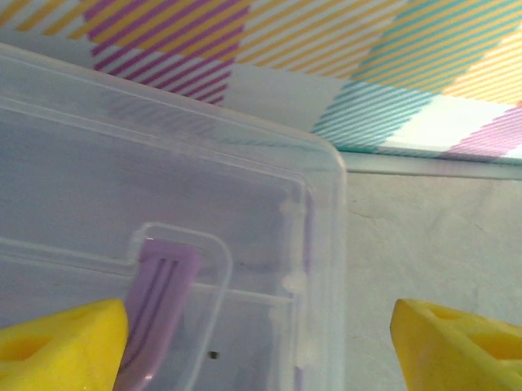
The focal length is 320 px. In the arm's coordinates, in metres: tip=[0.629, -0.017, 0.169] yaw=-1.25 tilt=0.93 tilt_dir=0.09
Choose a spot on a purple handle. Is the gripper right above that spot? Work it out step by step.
Purple handle: at (169, 265)
Where the gripper would land: (195, 335)
Offset right in the image ≈ -0.025 m
Offset up in the image ≈ 0.019 m
Image right, in the arm's axes = (cos(yaw), sin(yaw)) = (cos(-1.25), sin(-1.25)) = (0.315, -0.949)
Image up, in the arm's axes = (-sin(yaw), cos(yaw)) = (0.949, 0.315)
Move = offset right × image right + offset up × image up = -0.025 × (0.315, -0.949) + 0.019 × (0.949, 0.315) = (0.010, 0.030) m
Goal = tip + move = (0.629, -0.017) + (0.010, 0.030) = (0.639, 0.013) m
Distance to move = √(0.010² + 0.030²) = 0.032 m
Lined up (within 0.02 m)? 0.032 ≥ 0.02, so no
